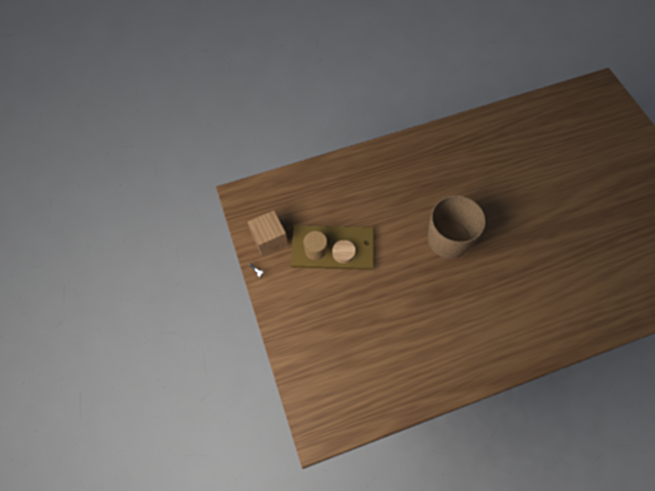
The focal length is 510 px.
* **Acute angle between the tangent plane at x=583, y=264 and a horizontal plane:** 0°
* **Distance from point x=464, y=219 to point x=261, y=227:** 35.2 centimeters
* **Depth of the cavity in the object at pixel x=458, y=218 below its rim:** 7.1 centimeters
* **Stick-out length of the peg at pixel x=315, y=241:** 3.3 centimeters
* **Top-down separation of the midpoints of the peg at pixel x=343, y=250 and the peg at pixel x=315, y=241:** 4.9 centimeters
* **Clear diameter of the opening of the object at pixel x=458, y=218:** 8.4 centimeters
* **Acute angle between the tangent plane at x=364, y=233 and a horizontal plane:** 0°
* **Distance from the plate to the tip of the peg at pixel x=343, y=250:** 1.2 centimeters
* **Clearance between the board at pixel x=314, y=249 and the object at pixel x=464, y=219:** 9.4 centimeters
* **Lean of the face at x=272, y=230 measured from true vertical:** 90°
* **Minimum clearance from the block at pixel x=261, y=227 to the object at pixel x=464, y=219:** 24.1 centimeters
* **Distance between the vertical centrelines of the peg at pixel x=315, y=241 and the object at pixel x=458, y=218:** 23.5 centimeters
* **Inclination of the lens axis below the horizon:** 65°
